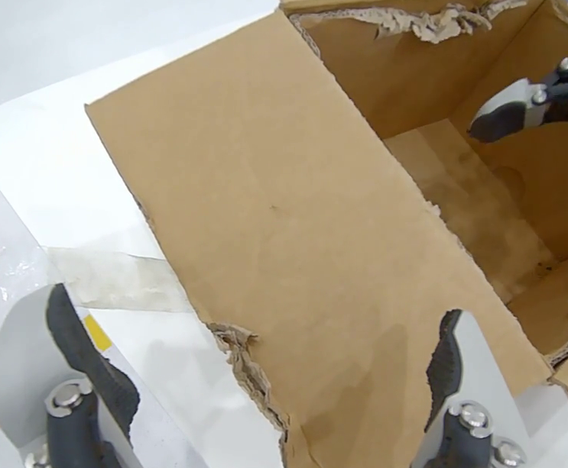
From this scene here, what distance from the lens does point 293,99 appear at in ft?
0.625

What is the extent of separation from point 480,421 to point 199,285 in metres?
0.114

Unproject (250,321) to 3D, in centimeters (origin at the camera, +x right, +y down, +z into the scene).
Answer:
(-1.4, 3.6, 15.1)

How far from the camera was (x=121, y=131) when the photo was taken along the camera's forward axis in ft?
0.578

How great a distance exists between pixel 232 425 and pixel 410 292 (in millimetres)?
172

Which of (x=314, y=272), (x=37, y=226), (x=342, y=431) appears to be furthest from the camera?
(x=37, y=226)

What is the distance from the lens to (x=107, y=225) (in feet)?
0.993

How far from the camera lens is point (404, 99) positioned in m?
0.374

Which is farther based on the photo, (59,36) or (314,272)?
(59,36)

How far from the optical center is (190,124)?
7.10 inches

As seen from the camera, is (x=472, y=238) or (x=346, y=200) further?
(x=472, y=238)

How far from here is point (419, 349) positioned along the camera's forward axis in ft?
0.494

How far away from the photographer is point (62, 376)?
0.075m

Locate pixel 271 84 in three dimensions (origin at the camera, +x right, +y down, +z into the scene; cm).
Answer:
(-0.6, -7.3, 19.2)

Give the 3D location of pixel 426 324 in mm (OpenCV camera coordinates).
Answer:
(61, 38, 155)

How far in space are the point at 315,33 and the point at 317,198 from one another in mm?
123

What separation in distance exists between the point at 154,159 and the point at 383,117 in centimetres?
27.5

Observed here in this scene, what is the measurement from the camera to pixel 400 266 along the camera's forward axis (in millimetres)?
164

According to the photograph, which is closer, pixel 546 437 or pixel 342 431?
pixel 342 431

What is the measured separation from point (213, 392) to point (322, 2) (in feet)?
0.860

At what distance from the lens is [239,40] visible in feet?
0.651

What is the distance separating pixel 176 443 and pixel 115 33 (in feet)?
4.416

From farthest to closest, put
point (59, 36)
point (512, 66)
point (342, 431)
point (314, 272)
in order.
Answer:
point (59, 36) > point (512, 66) > point (314, 272) > point (342, 431)
